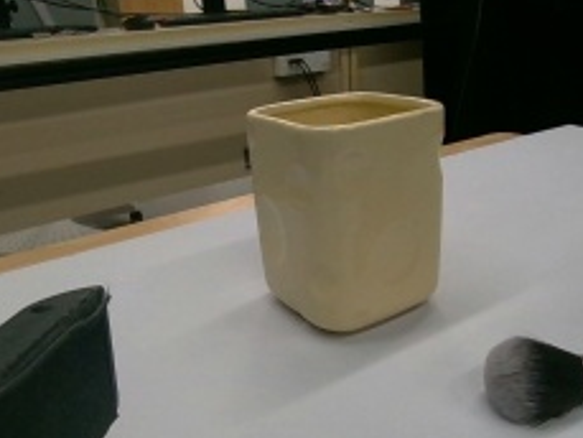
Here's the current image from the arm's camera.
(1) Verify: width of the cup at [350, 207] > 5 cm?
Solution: Yep.
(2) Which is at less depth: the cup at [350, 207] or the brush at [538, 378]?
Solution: brush
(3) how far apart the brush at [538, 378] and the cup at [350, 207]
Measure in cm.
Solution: 10.9
